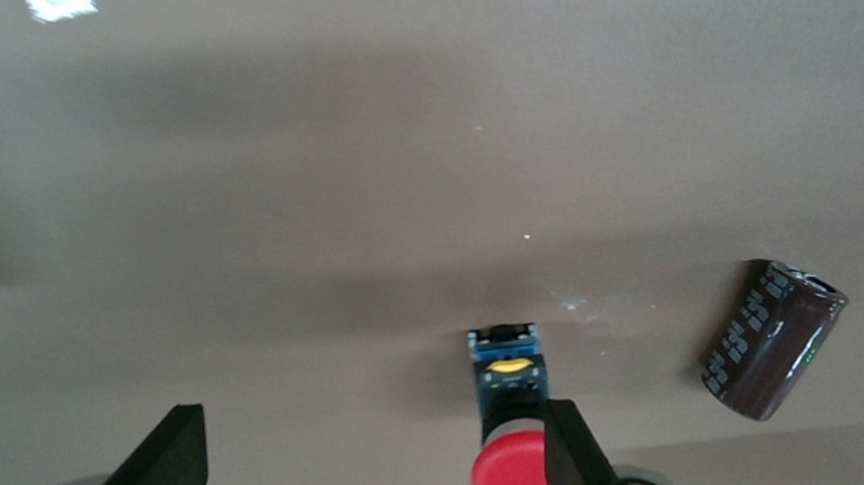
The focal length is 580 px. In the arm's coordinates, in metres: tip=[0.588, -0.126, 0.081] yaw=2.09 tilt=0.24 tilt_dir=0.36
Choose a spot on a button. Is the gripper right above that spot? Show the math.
Button: pixel (514, 481)
Where the gripper would land: (397, 276)
Gap right in the picture ≈ 0.043 m
Gap up in the picture ≈ -0.040 m
Picture right, in the arm's axes = (cos(yaw), sin(yaw)) = (cos(2.09), sin(2.09)) = (-0.496, 0.868)
Picture up, in the arm's axes = (-sin(yaw), cos(yaw)) = (-0.868, -0.496)
Move = gap right · picture right + gap up · picture up = 0.043 · (-0.496, 0.868) + (-0.040) · (-0.868, -0.496) = (0.013, 0.057) m
Target = tip + move = (0.588, -0.126) + (0.013, 0.057) = (0.601, -0.069) m
Length of the move = √(0.013² + 0.057²) = 0.058 m
Lined up (within 0.02 m)? 0.058 ≥ 0.02, so no
